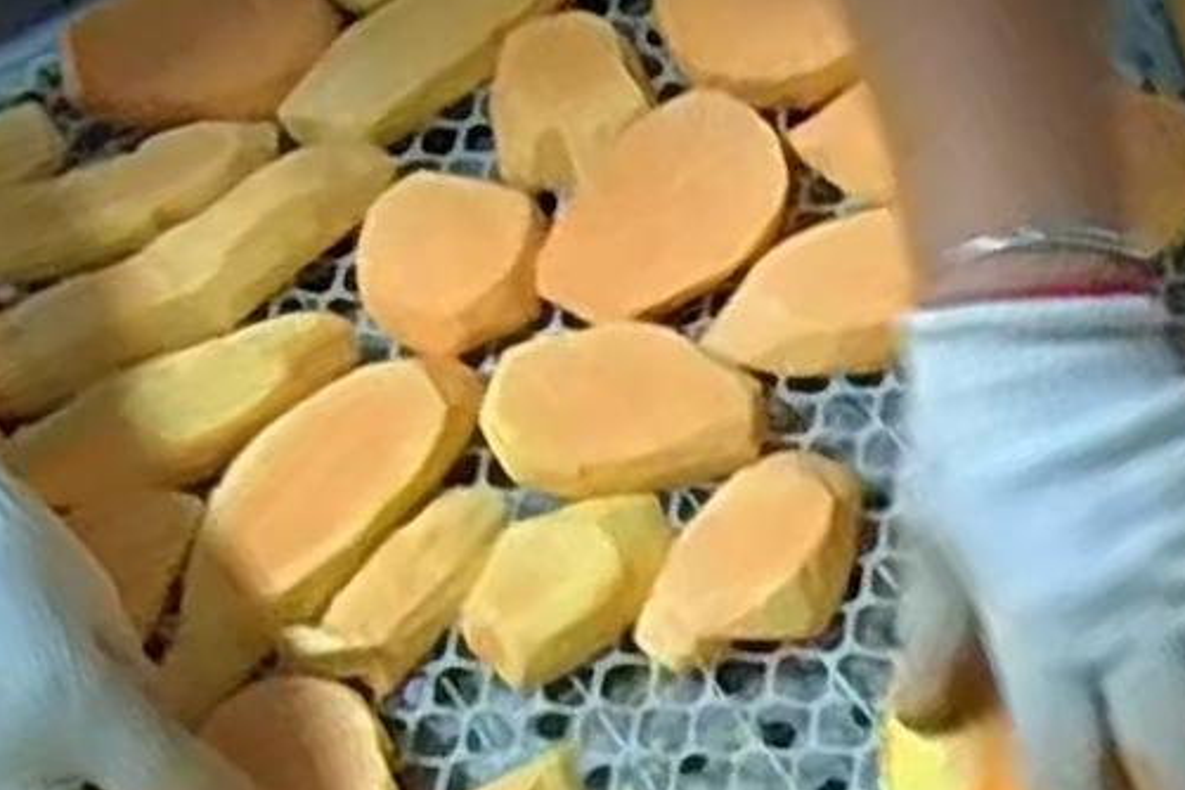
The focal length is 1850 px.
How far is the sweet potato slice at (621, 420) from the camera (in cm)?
62.4
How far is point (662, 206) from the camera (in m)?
0.67
